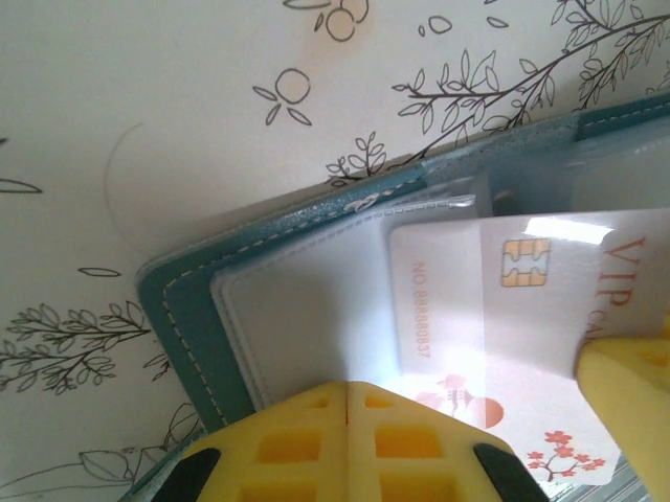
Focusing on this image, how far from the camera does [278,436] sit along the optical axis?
2.78 inches

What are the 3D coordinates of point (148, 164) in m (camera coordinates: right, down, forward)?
(-0.030, -0.013, 0.063)

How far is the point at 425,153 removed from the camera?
85mm

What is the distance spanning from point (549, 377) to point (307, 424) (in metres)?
0.061

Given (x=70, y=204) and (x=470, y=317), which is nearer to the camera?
(x=70, y=204)

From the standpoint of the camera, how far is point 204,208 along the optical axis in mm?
69

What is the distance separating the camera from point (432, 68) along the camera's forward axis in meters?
0.078

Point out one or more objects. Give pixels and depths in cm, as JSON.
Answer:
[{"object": "card holder", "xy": [183, 314], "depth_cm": 6.9}]

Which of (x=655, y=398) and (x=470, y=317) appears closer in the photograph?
(x=655, y=398)

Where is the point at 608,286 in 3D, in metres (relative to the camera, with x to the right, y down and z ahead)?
(0.055, 0.007, 0.082)

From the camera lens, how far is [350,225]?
7.8cm

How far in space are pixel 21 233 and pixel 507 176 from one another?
0.298 feet

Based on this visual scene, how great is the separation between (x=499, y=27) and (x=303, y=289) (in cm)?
6.5

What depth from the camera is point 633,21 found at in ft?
0.315

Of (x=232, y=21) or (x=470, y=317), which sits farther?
(x=470, y=317)

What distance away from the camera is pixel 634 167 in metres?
0.097

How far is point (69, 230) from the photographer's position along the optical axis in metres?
0.062
